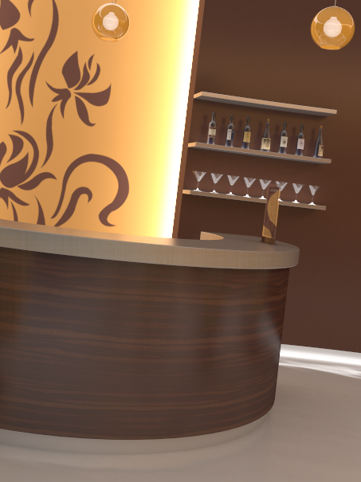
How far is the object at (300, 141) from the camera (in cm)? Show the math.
Opposite edges: (302, 124), (298, 155)
Real span ~ 29.1 cm
Span in the image = sqrt((302 - 298)**2 + (155 - 124)**2) = 31 px
Focal length ~ 710 px
Distance from the camera = focal length * real span / span in the image = 710 * 29.1 / 31 = 666.5 cm
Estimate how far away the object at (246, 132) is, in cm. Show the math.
Opposite edges: (249, 117), (245, 148)
Real span ~ 28.5 cm
Span in the image = sqrt((249 - 245)**2 + (148 - 117)**2) = 31 px
Distance from the camera = focal length * real span / span in the image = 710 * 28.5 / 31 = 652.7 cm
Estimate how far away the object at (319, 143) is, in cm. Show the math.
Opposite edges: (321, 125), (317, 157)
Real span ~ 29.5 cm
Span in the image = sqrt((321 - 317)**2 + (157 - 125)**2) = 32 px
Distance from the camera = focal length * real span / span in the image = 710 * 29.5 / 32 = 654.5 cm
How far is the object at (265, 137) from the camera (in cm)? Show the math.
Opposite edges: (268, 119), (265, 151)
Real span ~ 29.1 cm
Span in the image = sqrt((268 - 265)**2 + (151 - 119)**2) = 32 px
Distance from the camera = focal length * real span / span in the image = 710 * 29.1 / 32 = 645.7 cm
